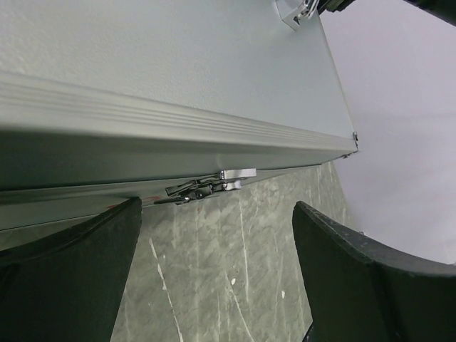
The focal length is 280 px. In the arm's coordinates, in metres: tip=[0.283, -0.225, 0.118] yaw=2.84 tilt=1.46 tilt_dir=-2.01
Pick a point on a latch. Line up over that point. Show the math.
Latch: pixel (225, 178)
Going straight down, the gripper lands at: (112, 238)
Error right in the image ≈ -0.015 m (measured in the arm's xy plane; from this camera angle, the point appears right of the landing spot)
Error up in the image ≈ 0.004 m
Image right, in the arm's axes = (cos(yaw), sin(yaw)) = (cos(2.84), sin(2.84)) = (-0.955, 0.297)
Image up, in the arm's axes = (-sin(yaw), cos(yaw)) = (-0.297, -0.955)
Move = error right × image right + error up × image up = -0.015 × (-0.955, 0.297) + 0.004 × (-0.297, -0.955) = (0.013, -0.008) m
New position = tip + move = (0.283, -0.225) + (0.013, -0.008) = (0.296, -0.233) m
Distance to move = √(0.013² + (-0.008)²) = 0.015 m
Lined up before the move (within 0.02 m)? 0.015 < 0.02, so yes
